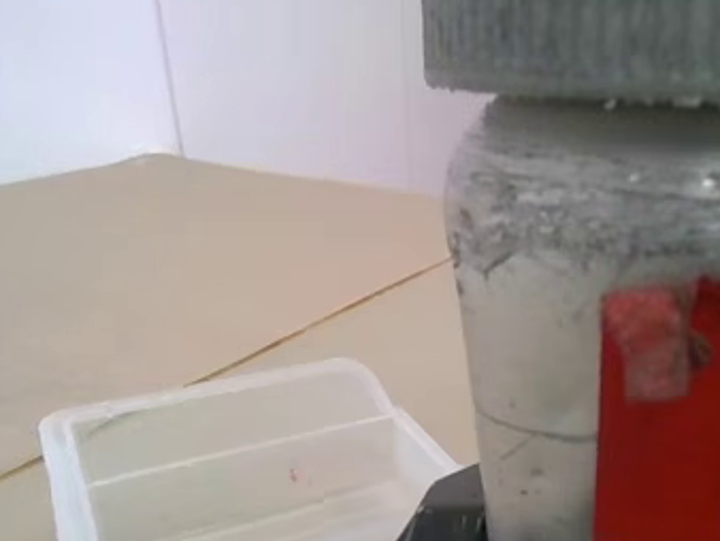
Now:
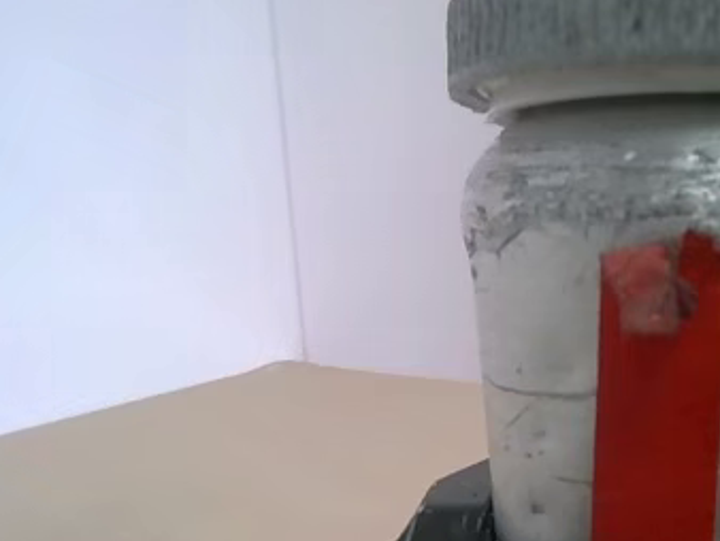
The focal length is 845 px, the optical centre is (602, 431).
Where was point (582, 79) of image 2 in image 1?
moved
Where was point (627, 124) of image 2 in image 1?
moved
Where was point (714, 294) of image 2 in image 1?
moved
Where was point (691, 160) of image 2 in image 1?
moved
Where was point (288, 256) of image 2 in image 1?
[151, 30]
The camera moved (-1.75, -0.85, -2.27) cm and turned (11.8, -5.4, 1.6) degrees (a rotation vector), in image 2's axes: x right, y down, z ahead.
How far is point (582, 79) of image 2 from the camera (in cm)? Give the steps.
Same point in image 1: it moved, so can't triangulate
Depth by eye ≈ 6.1 cm
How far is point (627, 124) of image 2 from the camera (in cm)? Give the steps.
Same point in image 1: it moved, so can't triangulate
Depth by eye ≈ 6.2 cm
